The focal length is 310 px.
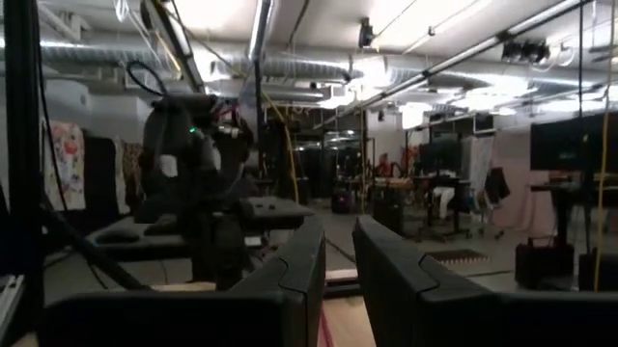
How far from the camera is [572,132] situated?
2.307m

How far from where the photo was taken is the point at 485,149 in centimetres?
464.6

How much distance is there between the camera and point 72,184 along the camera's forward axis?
3.562m

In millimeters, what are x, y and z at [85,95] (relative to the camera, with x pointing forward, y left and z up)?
(4584, 3353, 1168)

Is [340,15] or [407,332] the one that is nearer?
[407,332]

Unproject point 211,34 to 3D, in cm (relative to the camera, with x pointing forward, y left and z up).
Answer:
(401.6, 128.8, 181.7)

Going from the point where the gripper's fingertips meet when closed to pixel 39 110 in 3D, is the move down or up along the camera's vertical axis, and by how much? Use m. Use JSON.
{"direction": "up", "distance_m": 0.133}

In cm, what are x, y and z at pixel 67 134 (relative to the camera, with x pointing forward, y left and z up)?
(354.8, 280.7, 46.1)

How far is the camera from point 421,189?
15.362 ft

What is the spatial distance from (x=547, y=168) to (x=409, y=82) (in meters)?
2.602

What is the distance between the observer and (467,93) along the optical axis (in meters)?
5.186

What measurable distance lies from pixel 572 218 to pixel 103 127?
5814mm

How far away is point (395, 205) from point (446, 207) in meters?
0.798

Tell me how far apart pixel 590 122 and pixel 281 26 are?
3363mm

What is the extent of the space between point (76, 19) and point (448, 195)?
5.264 m

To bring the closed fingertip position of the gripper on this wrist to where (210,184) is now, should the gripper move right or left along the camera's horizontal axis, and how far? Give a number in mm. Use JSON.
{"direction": "left", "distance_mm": 163}

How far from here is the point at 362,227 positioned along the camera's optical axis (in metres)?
0.094

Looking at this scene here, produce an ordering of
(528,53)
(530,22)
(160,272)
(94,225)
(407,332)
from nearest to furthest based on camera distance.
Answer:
(407,332) → (160,272) → (530,22) → (94,225) → (528,53)

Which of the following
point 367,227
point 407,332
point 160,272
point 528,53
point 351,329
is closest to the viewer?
point 407,332

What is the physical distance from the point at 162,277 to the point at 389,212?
3961 millimetres

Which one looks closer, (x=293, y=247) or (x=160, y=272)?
(x=293, y=247)

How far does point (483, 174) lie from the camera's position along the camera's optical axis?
179.58 inches

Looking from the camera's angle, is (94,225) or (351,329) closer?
(351,329)

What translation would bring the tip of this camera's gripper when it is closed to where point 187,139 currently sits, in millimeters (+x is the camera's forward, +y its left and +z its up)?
(318, 180, 67)

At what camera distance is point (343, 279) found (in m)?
0.773

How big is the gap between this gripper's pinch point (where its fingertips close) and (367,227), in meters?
0.017

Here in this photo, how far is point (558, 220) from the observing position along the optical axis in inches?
107.61
